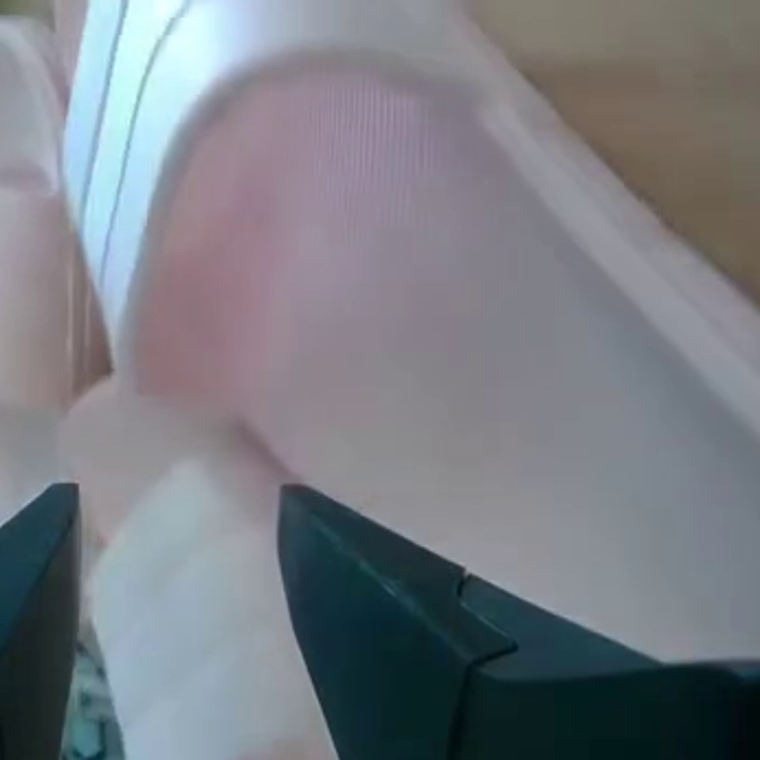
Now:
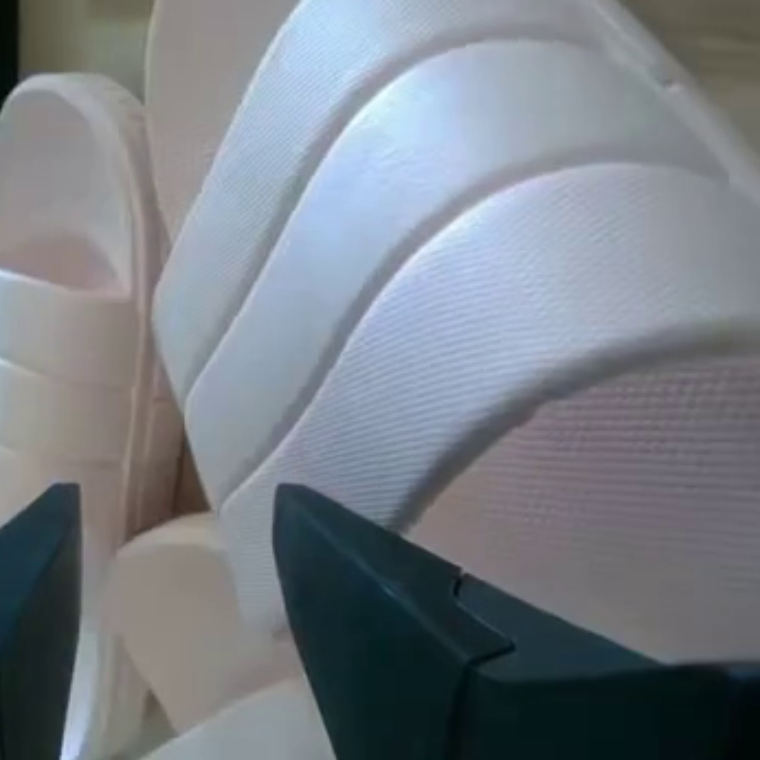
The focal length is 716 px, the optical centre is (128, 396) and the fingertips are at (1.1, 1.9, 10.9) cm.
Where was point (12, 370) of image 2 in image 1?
out of view
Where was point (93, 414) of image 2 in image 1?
[38, 295]
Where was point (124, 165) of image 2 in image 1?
[45, 82]
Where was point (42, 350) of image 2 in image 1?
out of view
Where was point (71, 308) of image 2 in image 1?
[15, 207]
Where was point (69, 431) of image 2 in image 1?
[20, 312]
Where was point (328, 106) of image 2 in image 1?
[174, 4]
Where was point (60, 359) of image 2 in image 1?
[10, 251]
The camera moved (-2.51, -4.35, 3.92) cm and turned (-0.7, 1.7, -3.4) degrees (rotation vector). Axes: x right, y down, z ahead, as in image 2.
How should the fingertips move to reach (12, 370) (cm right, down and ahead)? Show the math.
Match in image 1: out of view, so can't triangulate
Depth ≈ 19.6 cm
Right of the camera = (x - centre x) * depth / focal length = (12 - 128) * 19.6 / 716 = -3.2 cm
Down from the camera = (y - centre y) * depth / focal length = (370 - 396) * 19.6 / 716 = -0.7 cm
From the fingertips = (right, down, depth) - fingertips = (-3.2, -0.7, 19.6) - (1.1, 1.9, 10.9) = (-4.3, -2.6, 8.7) cm
If I closed now, would that point be between the fingertips? no
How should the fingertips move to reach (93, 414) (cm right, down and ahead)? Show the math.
Match in image 1: (38, 295)
Lens distortion: small
Corrected for the turn = (38, 295) rotated by (0.7, -1.7, 3.4) degrees = (23, 280)
Parallax in y = 280 - 414 = -134 px
Pixels from centre = 280 - 396 = -116 px
Depth = (focal length * move down - pixels from centre * move ahead) / parallax = (716 * (-4.35) - (-116) * 3.92) / (-134) = (-3114.6 - (-454.72)) / (-134) = -2659.88 / (-134) = 19.8 cm
Right of the camera = (x - centre x) * depth / focal length = (93 - 128) * 19.8 / 716 = -1.0 cm
Down from the camera = (y - centre y) * depth / focal length = (414 - 396) * 19.8 / 716 = 0.5 cm
From the fingertips = (right, down, depth) - fingertips = (-1.0, 0.5, 19.8) - (1.1, 1.9, 10.9) = (-2.1, -1.4, 8.9) cm
If I closed now, would that point be between the fingertips? no
